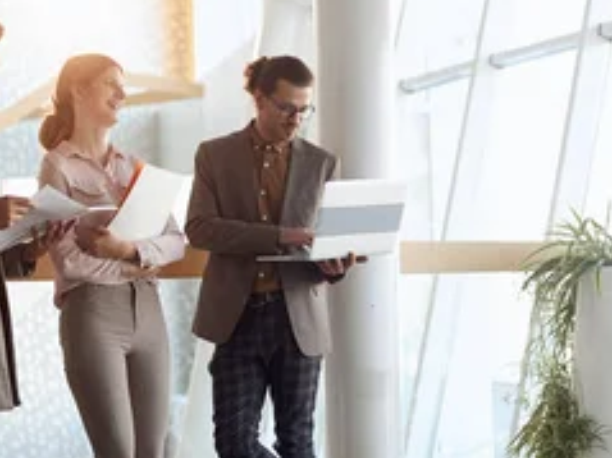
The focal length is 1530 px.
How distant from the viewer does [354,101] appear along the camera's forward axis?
4957mm

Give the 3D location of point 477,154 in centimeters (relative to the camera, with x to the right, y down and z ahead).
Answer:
(88, -38, 791)

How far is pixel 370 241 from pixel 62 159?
91cm

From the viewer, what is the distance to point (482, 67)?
791 centimetres

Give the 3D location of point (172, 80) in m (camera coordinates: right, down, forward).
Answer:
(-1.08, -1.21, 12.47)

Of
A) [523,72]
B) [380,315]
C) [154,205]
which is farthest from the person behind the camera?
[523,72]

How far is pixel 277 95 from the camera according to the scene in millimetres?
4464

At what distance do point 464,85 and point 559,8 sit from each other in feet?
3.25

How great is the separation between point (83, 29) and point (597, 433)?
8.80 meters

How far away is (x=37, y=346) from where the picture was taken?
6168mm

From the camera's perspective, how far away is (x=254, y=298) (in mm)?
4490

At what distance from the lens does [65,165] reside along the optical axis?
4.19 m

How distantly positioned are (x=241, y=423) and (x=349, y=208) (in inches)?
28.0

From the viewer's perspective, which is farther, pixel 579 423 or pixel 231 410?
pixel 579 423

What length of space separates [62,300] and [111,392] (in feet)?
0.94

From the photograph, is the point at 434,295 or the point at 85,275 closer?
the point at 85,275

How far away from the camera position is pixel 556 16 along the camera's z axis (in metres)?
7.35

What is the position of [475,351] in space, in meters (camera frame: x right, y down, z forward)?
(0.83, 0.60, 7.52)

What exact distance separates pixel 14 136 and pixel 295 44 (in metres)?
3.93

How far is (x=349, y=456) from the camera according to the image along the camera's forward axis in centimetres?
493

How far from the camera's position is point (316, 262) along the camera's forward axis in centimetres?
455

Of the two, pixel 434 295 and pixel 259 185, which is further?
pixel 434 295

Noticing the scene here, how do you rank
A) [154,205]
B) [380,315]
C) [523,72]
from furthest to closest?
1. [523,72]
2. [380,315]
3. [154,205]
